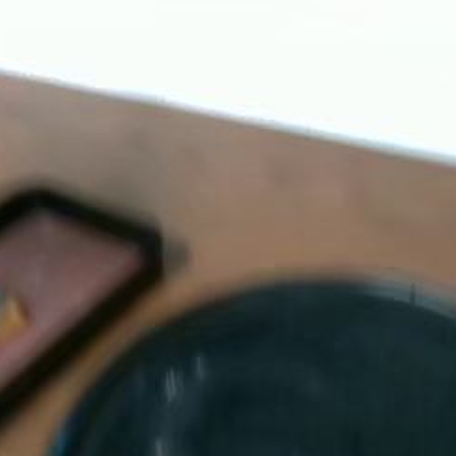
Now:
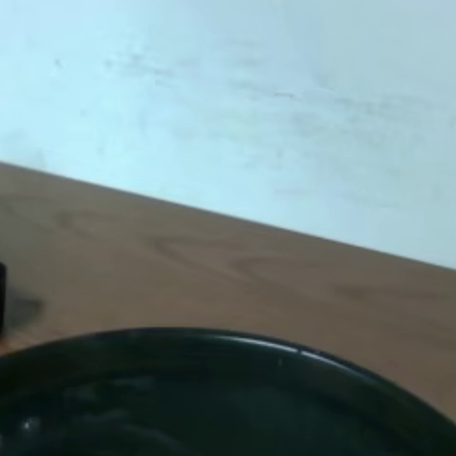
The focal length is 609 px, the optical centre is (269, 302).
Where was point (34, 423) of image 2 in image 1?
[206, 368]
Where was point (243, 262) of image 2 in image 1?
[356, 192]
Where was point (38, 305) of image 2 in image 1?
[186, 246]
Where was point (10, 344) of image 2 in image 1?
[171, 291]
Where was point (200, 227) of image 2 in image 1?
[314, 154]
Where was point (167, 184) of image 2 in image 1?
[279, 109]
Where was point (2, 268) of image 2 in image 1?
[158, 230]
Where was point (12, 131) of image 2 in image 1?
[132, 66]
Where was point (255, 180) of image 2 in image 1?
[363, 104]
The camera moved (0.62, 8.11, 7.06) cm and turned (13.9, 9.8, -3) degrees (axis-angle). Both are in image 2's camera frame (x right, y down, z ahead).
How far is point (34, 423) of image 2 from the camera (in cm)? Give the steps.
Same point in image 1: (206, 368)
Lens distortion: small
With the camera's turn undone = (206, 368) rotated by (-13.9, -9.8, 3) degrees = (82, 523)
Parallax in y = 523 - 423 = 100 px
Pixels from centre = 523 - 302 = 221 px
Depth = (focal length × move down - pixels from centre × move ahead) / parallax = (609 × 8.11 - 221 × 7.06) / 100 = (4938.99 - 1560.26) / 100 = 3378.73 / 100 = 33.8 cm
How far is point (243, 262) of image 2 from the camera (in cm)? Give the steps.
Same point in image 1: (356, 192)
Lens distortion: small
With the camera's turn undone = (356, 192) rotated by (-13.9, -9.8, 3) degrees = (252, 343)
Parallax in y = 343 - 262 = 81 px
Pixels from centre = 343 - 302 = 41 px
Depth = (focal length × move down - pixels from centre × move ahead) / parallax = (609 × 8.11 - 41 × 7.06) / 81 = (4938.99 - 289.46) / 81 = 4649.53 / 81 = 57.4 cm
